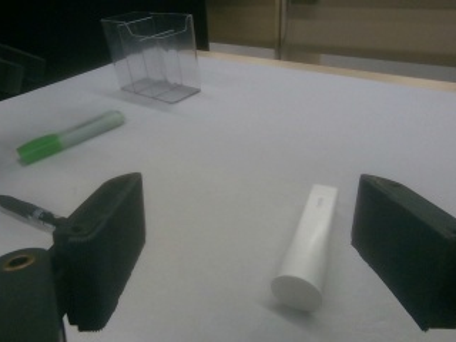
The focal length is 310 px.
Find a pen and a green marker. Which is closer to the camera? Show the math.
Pen: at (39, 217), depth ≈ 23.8 cm
Green marker: at (53, 143), depth ≈ 33.4 cm
Depths: 23.8 < 33.4
Closer: pen
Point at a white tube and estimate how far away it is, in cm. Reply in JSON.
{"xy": [297, 284], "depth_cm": 15.8}
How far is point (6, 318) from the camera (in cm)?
4.7
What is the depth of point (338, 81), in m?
0.439
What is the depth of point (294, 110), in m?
0.374
